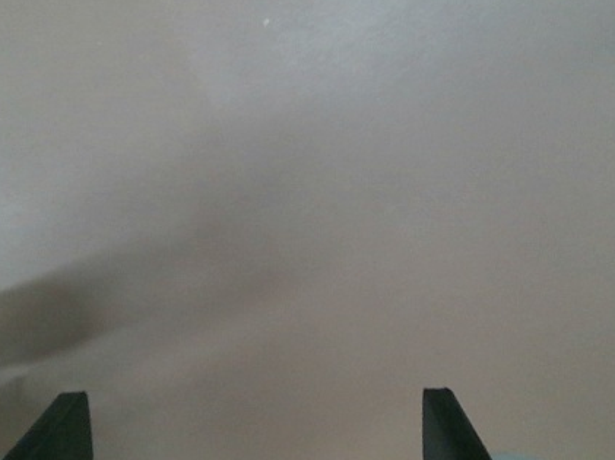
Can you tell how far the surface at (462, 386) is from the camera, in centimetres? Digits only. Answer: 59.2
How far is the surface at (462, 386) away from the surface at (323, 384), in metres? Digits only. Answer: 0.142
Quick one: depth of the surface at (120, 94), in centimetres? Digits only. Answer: 50.6
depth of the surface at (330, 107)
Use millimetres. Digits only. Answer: 516
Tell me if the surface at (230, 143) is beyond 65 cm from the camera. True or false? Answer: false
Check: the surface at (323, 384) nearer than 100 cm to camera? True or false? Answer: true
